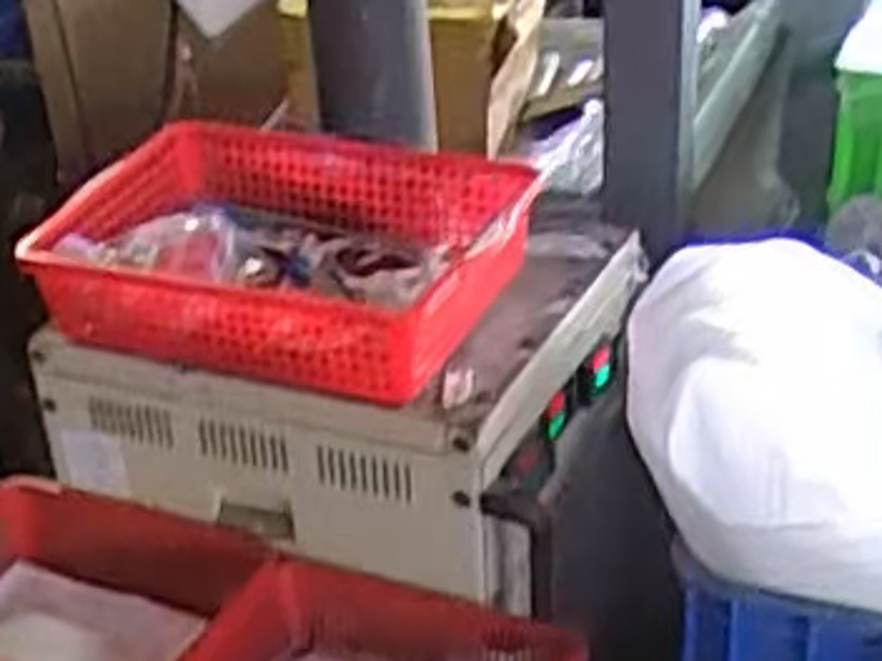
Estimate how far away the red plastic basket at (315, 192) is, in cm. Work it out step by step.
Opposite edges: (45, 218), (503, 290)
Actual size: about 38.4 cm
Apparent size = sqrt((503 - 45)^2 + (290 - 218)^2) = 464 px
Focal length: about 1470 px
Depth = focal length * actual size / apparent size = 1470 * 38.4 / 464 = 121.7 cm
